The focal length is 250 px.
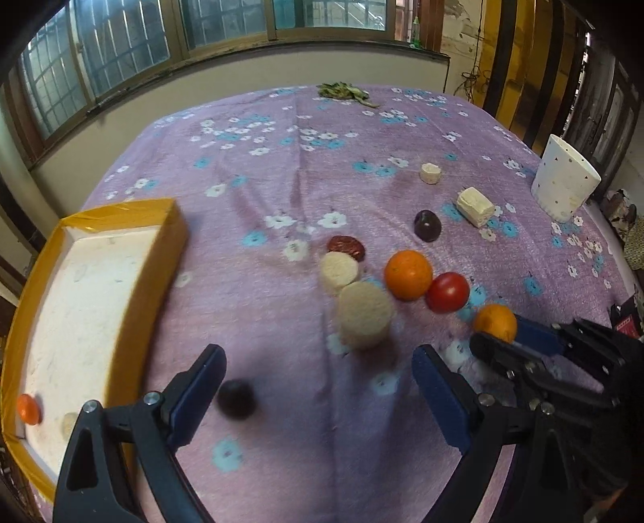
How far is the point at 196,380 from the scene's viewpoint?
80mm

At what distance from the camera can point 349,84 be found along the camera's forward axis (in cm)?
44.7

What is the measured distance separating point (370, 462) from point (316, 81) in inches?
52.26

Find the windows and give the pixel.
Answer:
(226, 28)

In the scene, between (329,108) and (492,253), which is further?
(329,108)

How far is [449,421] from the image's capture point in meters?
0.07

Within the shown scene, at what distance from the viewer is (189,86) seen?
0.80m

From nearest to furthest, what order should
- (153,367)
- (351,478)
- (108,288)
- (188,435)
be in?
(188,435) < (351,478) < (153,367) < (108,288)

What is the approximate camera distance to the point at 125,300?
17.7 cm

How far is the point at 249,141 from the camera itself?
31.6 centimetres

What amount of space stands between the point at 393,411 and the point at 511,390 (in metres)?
0.10

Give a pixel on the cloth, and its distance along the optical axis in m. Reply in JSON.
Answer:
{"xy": [281, 181], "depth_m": 0.248}

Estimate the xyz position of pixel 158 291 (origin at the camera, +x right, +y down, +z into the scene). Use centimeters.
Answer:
(-12.7, 1.1, 16.8)

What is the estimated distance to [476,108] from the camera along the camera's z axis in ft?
1.44

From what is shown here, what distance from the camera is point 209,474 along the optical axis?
0.11 m

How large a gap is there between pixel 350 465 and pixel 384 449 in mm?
22

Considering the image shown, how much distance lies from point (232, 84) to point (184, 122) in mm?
771

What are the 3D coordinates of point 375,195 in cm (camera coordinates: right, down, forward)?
(5.7, -8.0, 23.1)

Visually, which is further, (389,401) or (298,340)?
(298,340)
